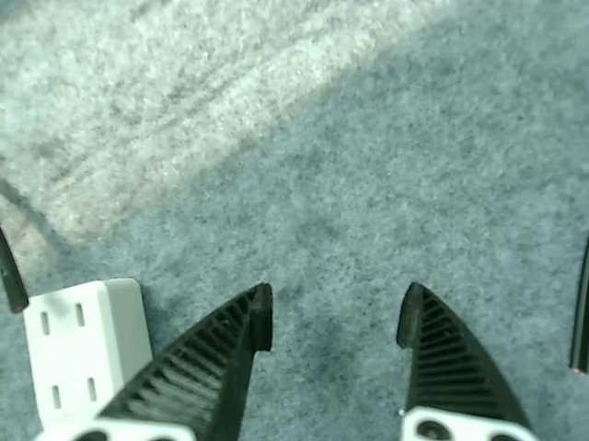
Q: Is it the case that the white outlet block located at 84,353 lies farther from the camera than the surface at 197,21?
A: no
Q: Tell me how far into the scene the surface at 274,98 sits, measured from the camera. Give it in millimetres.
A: 140 millimetres
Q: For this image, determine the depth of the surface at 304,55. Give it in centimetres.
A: 13.9 centimetres
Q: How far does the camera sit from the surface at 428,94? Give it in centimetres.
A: 13.5 centimetres
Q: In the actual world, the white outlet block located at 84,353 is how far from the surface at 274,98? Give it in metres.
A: 0.098 metres
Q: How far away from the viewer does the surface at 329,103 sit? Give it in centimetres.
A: 13.7 centimetres
